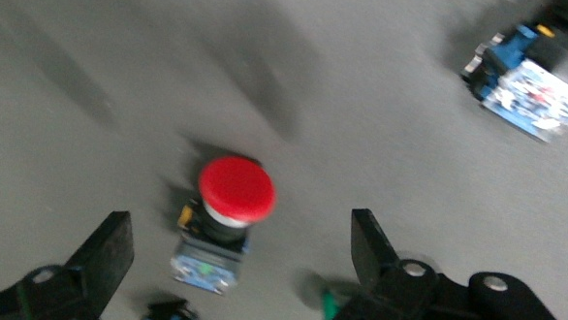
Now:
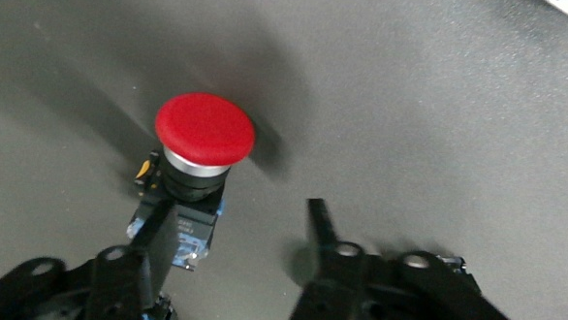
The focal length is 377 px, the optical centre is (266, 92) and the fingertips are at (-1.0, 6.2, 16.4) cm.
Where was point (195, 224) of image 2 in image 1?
[226, 260]
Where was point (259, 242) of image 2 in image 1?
[276, 270]
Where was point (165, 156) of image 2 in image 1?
[204, 208]
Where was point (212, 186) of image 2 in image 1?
[241, 233]
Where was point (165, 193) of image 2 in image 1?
[204, 235]
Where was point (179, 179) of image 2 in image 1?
[216, 227]
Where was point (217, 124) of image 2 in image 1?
[247, 187]
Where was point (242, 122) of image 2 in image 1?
[266, 185]
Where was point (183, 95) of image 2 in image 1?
[219, 159]
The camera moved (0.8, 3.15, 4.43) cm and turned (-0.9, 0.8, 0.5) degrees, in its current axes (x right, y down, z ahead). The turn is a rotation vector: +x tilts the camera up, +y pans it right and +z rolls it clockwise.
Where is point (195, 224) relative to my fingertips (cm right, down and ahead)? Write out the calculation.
Same point in image 1: (226, 260)
Lens distortion: small
Without the rotation = (226, 260) rotated by (0.9, -0.8, -0.5) degrees = (222, 254)
Shift in y = 254 − 224 = 30 px
Pixels from centre = 254 − 92 = 162 px
Depth = (focal length × move down − pixels from centre × move ahead) ÷ shift = (377 × 3.15 − 162 × 4.43) ÷ 30 = (1187.55 − 717.66) ÷ 30 = 469.89 ÷ 30 = 15.7 cm
Right of the camera = (x − centre x) × depth ÷ focal length = (195 − 266) × 15.7 ÷ 377 = -3.0 cm
Down from the camera = (y − centre y) × depth ÷ focal length = (224 − 92) × 15.7 ÷ 377 = 5.5 cm
From the fingertips = (right, down, depth) − fingertips = (-3.0, 5.5, 15.7) − (-1.0, 6.2, 16.4) = (-2.0, -0.7, -0.7) cm
Is that point where the fingertips would close? yes
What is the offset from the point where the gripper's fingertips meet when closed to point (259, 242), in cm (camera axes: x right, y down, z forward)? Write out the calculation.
Same point in image 1: (276, 270)
Lens distortion: small
Without the rotation = (276, 270) rotated by (0.9, -0.8, -0.5) degrees = (272, 263)
Shift in y = 263 − 242 = 21 px
Pixels from centre = 263 − 92 = 171 px
Depth = (focal length × move down − pixels from centre × move ahead) ÷ shift = (377 × 3.15 − 171 × 4.43) ÷ 21 = (1187.55 − 757.53) ÷ 21 = 430.02 ÷ 21 = 20.5 cm
Right of the camera = (x − centre x) × depth ÷ focal length = (259 − 266) × 20.5 ÷ 377 = -0.4 cm
Down from the camera = (y − centre y) × depth ÷ focal length = (242 − 92) × 20.5 ÷ 377 = 8.2 cm
From the fingertips = (right, down, depth) − fingertips = (-0.4, 8.2, 20.5) − (-1.0, 6.2, 16.4) = (0.6, 2.0, 4.1) cm
Is that point where the fingertips would close? no
